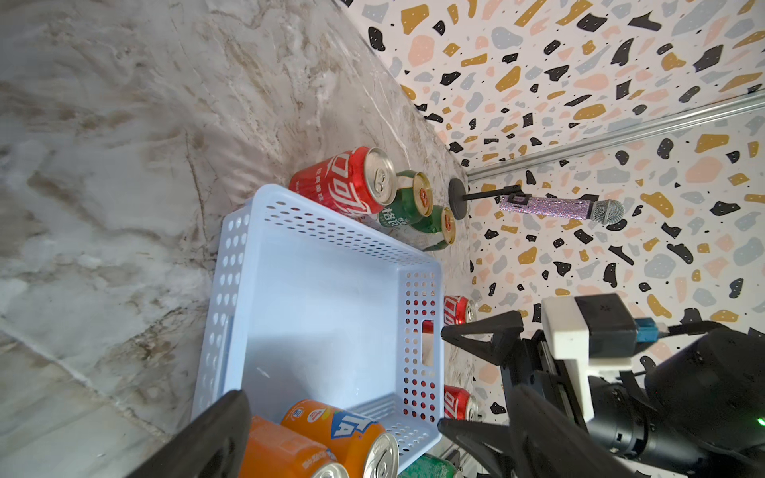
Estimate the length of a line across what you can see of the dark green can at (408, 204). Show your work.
Actual size ~ 6.8 cm
Edge pixels: (399, 225), (423, 173)
Size in the image = sqrt((423 - 399)**2 + (225 - 173)**2) = 57 px
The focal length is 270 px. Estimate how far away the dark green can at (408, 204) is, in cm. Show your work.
Distance = focal length * actual size / size in the image = 270 * 6.8 / 57 = 32.2 cm
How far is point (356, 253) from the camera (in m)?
0.383
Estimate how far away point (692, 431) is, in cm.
18.4
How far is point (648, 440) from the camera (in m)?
0.197
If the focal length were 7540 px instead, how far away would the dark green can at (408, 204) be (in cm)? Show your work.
Distance = focal length * actual size / size in the image = 7540 * 6.8 / 57 = 899.5 cm
